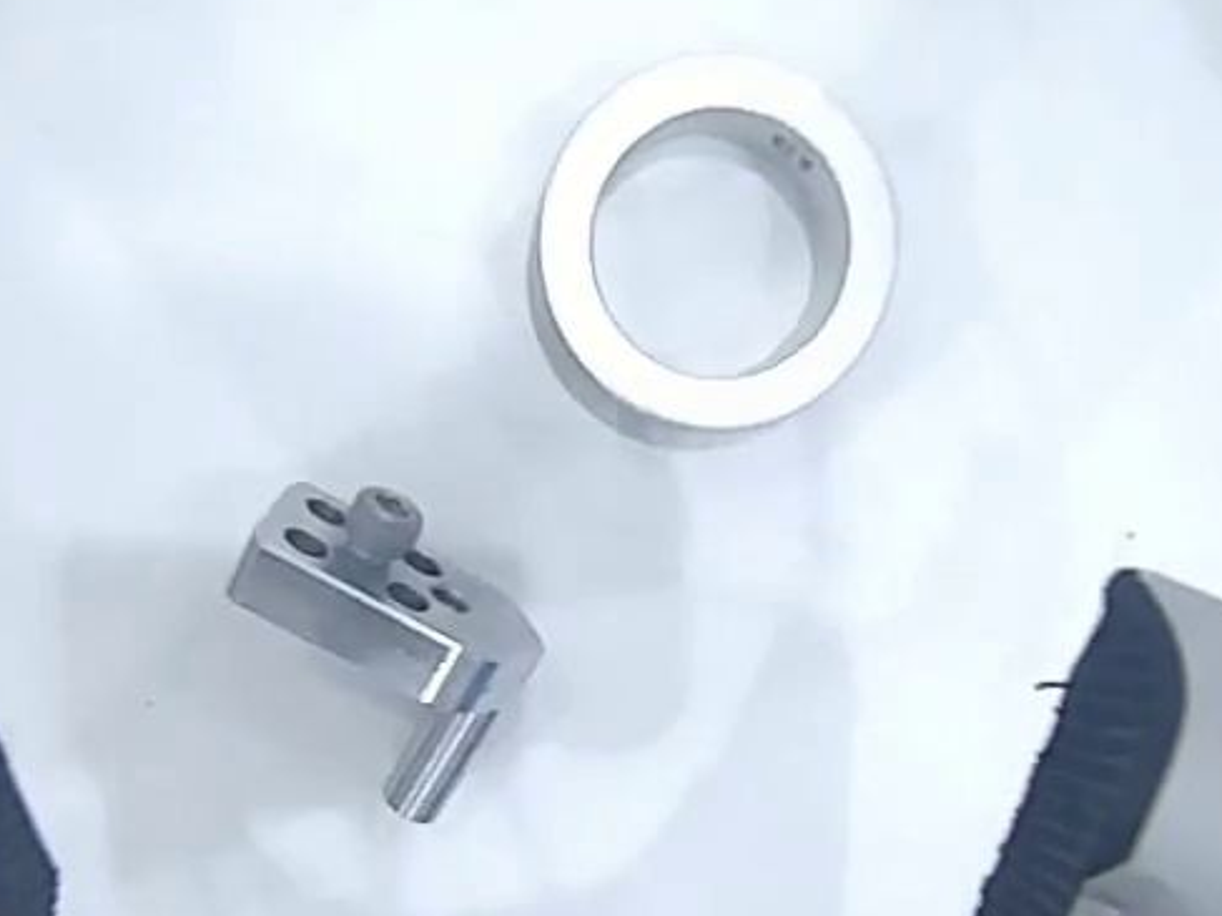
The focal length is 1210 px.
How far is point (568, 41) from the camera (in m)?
0.167
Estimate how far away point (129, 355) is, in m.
0.171
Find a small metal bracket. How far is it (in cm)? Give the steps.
Pixel: (377, 591)
Endpoints: (264, 518), (486, 739)
Size in pixels = sqrt((486 - 264)^2 + (739 - 518)^2) = 313 px
Real size ≈ 4.2 cm
Distance from the camera = focal length * real size / size in pixels = 1210 * 4.2 / 313 = 16.2 cm
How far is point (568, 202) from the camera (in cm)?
15.8
